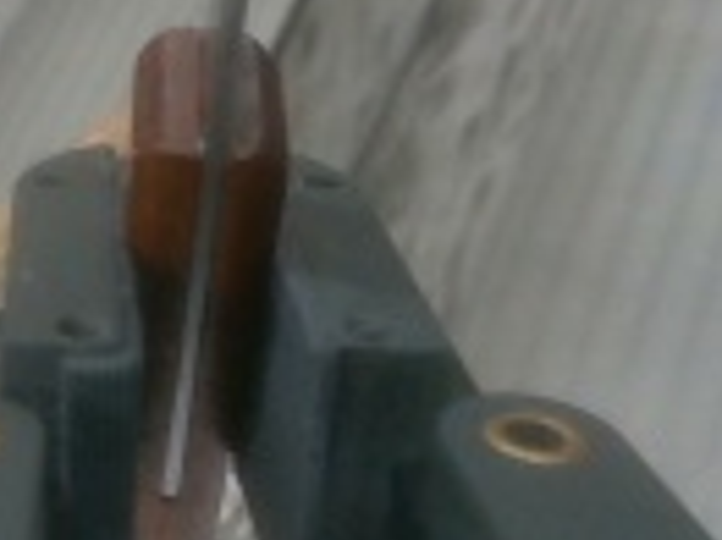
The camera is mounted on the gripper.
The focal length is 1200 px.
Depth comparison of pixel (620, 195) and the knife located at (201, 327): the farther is pixel (620, 195).
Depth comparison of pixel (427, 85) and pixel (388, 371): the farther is pixel (427, 85).
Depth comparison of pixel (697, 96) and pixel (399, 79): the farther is pixel (697, 96).
